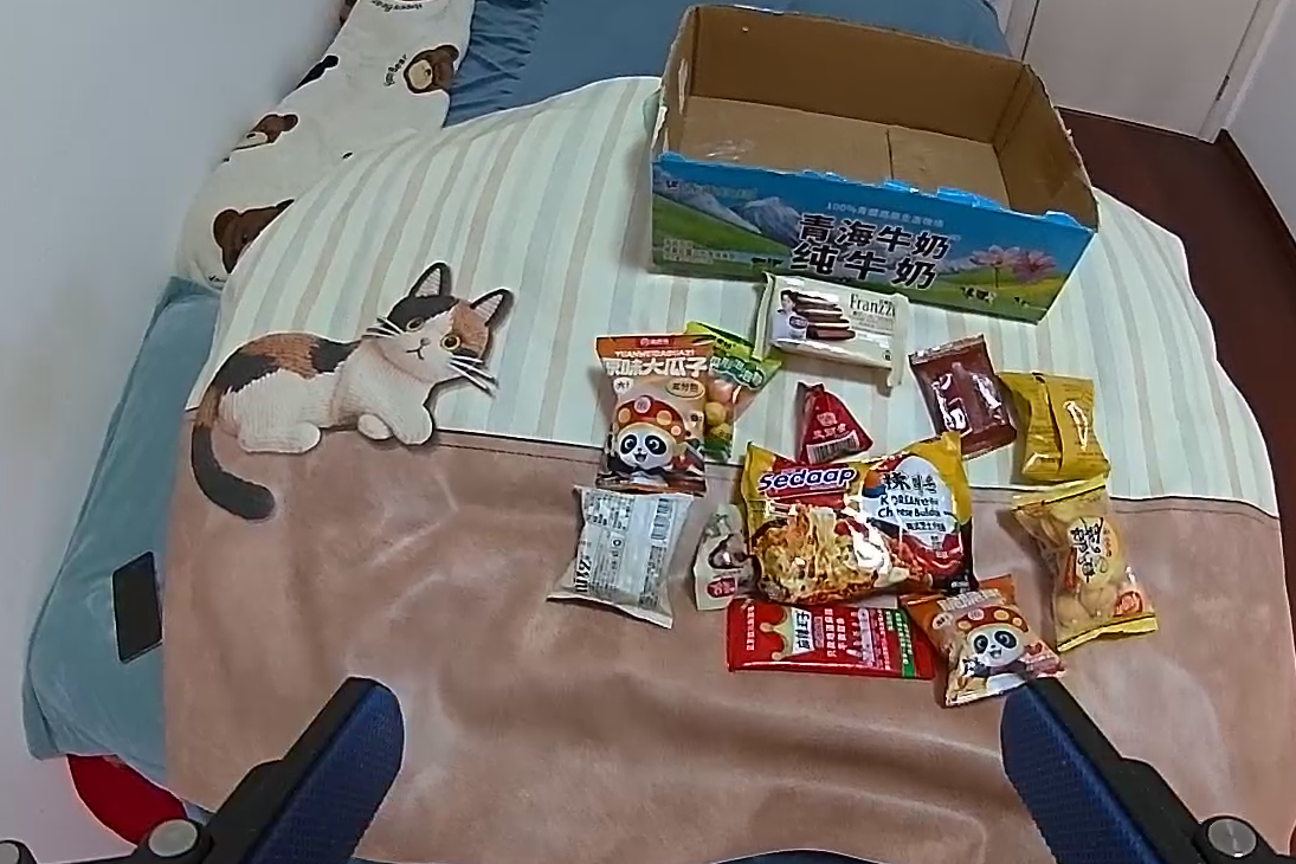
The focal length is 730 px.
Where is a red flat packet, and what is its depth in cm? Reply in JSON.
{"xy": [827, 639], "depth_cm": 44.2}
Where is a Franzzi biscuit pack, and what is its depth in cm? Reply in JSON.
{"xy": [833, 329], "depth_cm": 50.8}
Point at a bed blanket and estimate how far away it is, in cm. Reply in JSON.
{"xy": [484, 708], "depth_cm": 42.1}
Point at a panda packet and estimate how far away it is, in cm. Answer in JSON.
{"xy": [650, 430], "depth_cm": 48.2}
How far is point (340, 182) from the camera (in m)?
0.616
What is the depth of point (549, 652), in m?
0.440
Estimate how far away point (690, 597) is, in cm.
46.4
